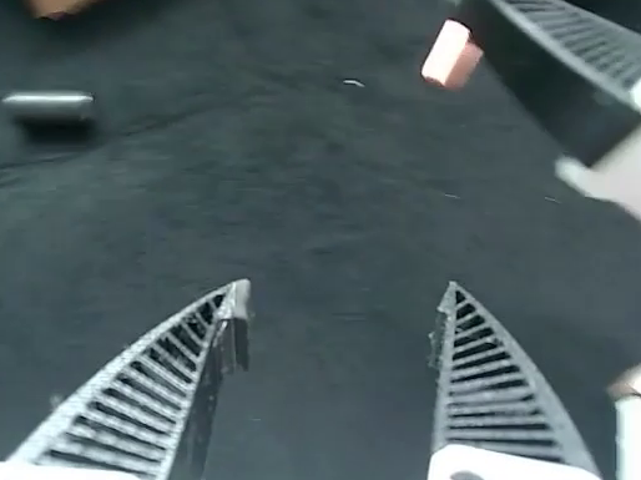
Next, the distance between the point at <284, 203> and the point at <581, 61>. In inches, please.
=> Somewhere around 6.8in.
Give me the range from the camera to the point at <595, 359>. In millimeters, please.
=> 278mm or so.
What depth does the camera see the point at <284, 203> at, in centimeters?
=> The point at <284, 203> sits about 28.3cm away.
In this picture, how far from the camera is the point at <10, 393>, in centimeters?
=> 23.8cm or so.
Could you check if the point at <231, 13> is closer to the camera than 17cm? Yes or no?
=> no
